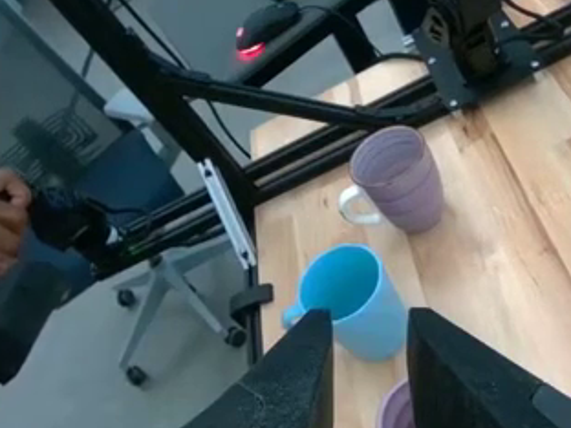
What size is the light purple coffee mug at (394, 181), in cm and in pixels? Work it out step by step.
Actual span ≈ 10.0 cm
Endpoints: (389, 219), (402, 127)
Span in the image = √((402 − 389)² + (219 − 127)²) = 93 px
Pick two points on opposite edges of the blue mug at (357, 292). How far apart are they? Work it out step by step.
Actual span ≈ 9.0 cm
Endpoints: (339, 340), (374, 252)
Span in the image = √((374 − 339)² + (340 − 252)²) = 95 px
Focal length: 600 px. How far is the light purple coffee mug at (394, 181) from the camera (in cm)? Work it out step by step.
Distance from the camera = focal length × actual span ÷ span in the image = 600 × 10.0 ÷ 93 = 64.5 cm
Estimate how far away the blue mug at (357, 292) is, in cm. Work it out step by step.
Distance from the camera = focal length × actual span ÷ span in the image = 600 × 9.0 ÷ 95 = 56.8 cm
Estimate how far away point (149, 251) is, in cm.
91.7
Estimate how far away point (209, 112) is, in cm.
97.6
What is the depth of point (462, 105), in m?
0.75
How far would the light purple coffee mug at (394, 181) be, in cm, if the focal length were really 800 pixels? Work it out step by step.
Distance from the camera = focal length × actual span ÷ span in the image = 800 × 10.0 ÷ 93 = 86.0 cm
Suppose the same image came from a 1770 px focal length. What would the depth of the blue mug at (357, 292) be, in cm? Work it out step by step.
Distance from the camera = focal length × actual span ÷ span in the image = 1770 × 9.0 ÷ 95 = 167.7 cm
